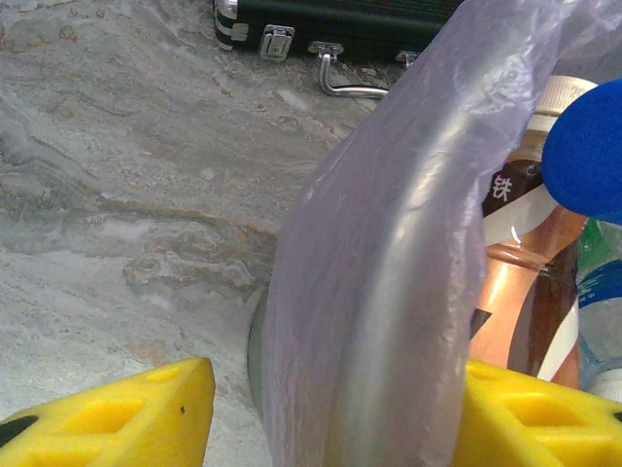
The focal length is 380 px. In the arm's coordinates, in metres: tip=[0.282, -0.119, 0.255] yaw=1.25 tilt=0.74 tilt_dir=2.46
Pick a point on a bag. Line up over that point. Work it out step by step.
Bag: at (389, 243)
Spot straight below the gripper: (231, 342)
Offset right in the image ≈ -0.003 m
Offset up in the image ≈ 0.024 m
Image right, in the arm's axes = (cos(yaw), sin(yaw)) = (cos(1.25), sin(1.25)) = (0.315, 0.949)
Image up, in the arm's axes = (-sin(yaw), cos(yaw)) = (-0.949, 0.315)
Move = offset right × image right + offset up × image up = -0.003 × (0.315, 0.949) + 0.024 × (-0.949, 0.315) = (-0.024, 0.005) m
Target = tip + move = (0.282, -0.119) + (-0.024, 0.005) = (0.258, -0.114) m
Length of the move = √((-0.024)² + 0.005²) = 0.025 m
Lined up to begin with (within 0.02 m)? 0.025 ≥ 0.02, so no
